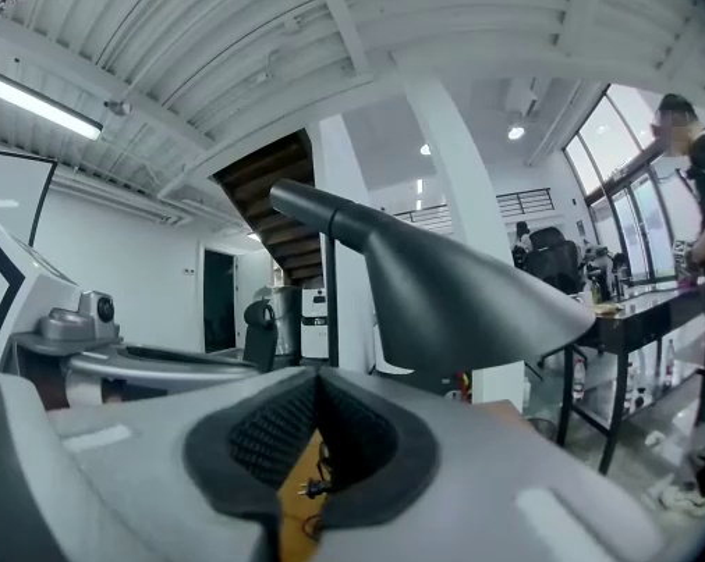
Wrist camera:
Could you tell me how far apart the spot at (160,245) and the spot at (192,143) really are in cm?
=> About 189 cm
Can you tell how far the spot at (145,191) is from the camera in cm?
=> About 198 cm
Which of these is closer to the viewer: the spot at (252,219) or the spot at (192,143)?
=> The spot at (192,143)
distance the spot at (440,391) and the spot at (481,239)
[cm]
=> About 101 cm
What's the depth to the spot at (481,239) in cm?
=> About 96 cm
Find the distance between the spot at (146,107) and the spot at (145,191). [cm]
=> About 169 cm
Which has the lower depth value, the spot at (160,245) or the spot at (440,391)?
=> The spot at (440,391)
